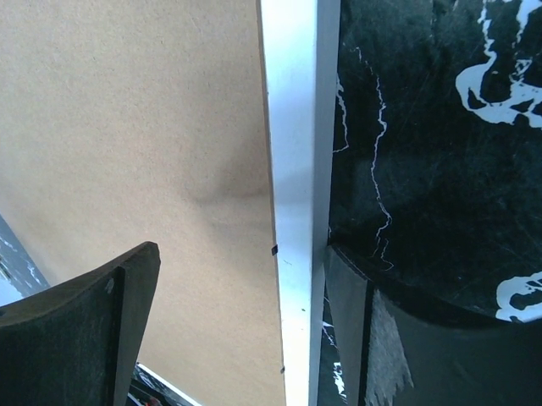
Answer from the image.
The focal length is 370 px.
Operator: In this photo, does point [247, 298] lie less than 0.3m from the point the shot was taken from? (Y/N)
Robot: Y
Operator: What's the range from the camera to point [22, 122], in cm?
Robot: 22.2cm
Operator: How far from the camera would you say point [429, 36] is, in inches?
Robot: 3.6in
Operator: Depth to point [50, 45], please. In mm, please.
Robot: 162mm
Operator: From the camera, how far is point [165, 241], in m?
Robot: 0.208m
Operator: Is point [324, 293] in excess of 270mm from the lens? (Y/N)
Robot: N
